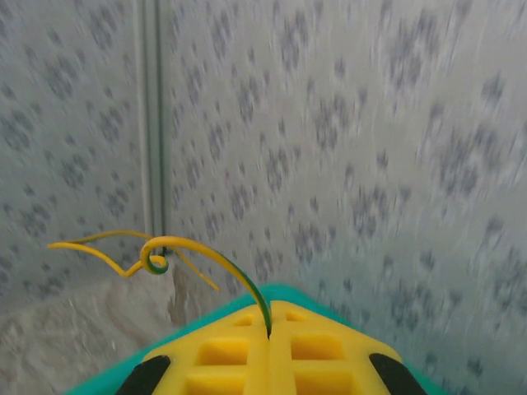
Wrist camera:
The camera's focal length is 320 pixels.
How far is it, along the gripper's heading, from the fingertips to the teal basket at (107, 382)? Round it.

4 inches

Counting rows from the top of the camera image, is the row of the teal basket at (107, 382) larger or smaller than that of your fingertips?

larger

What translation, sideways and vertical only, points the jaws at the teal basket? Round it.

left: 5 inches / down: 6 inches

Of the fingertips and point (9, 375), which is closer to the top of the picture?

the fingertips

